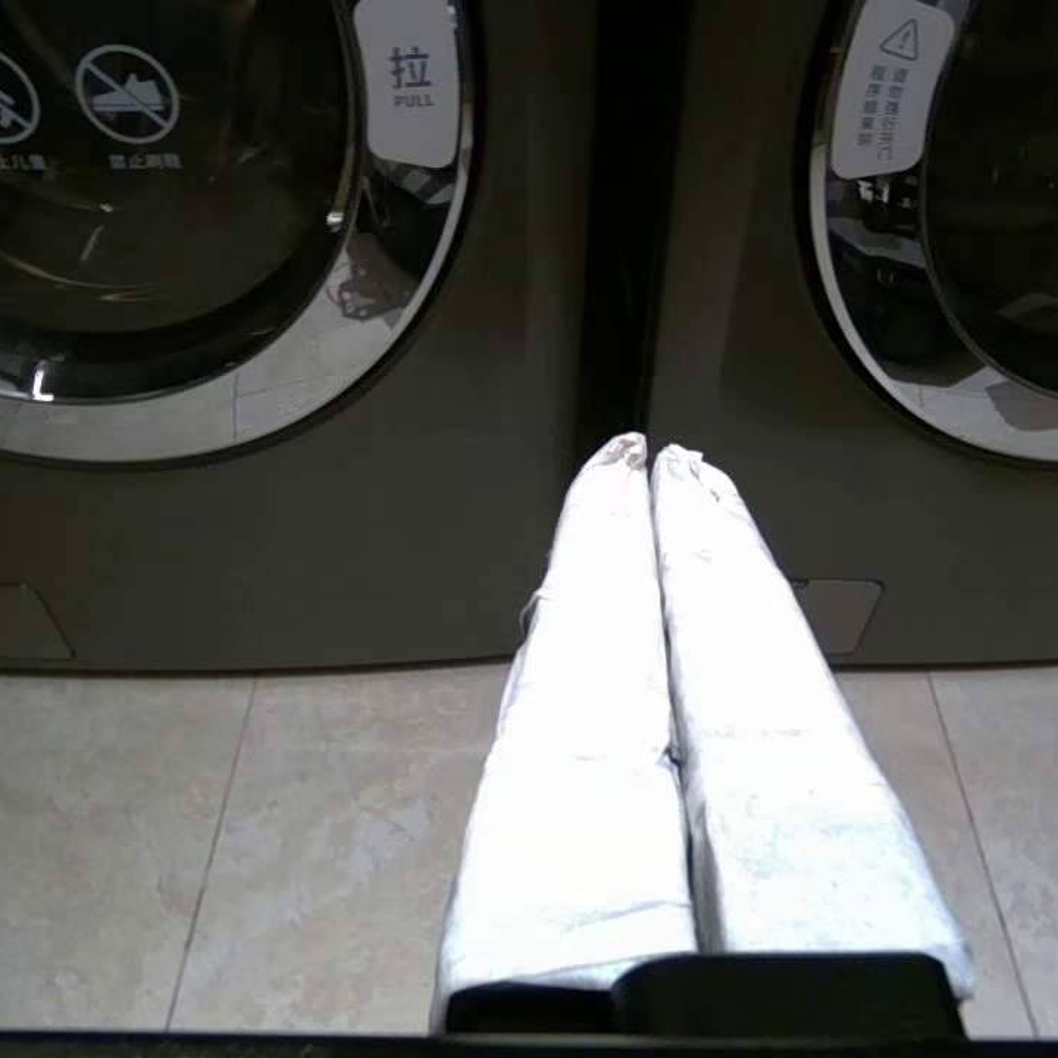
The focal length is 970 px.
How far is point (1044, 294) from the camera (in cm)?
64.4
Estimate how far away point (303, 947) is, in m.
0.77
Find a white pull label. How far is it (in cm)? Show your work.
Pixel: (902, 112)
Opposite edges: (841, 78), (930, 102)
Size in pixels = √((930 − 841)² + (102 − 78)²) = 92 px
Real size ≈ 5.2 cm
Depth = focal length × real size ÷ size in pixels = 970 × 5.2 ÷ 92 = 54.8 cm
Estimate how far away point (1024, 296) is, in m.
0.65
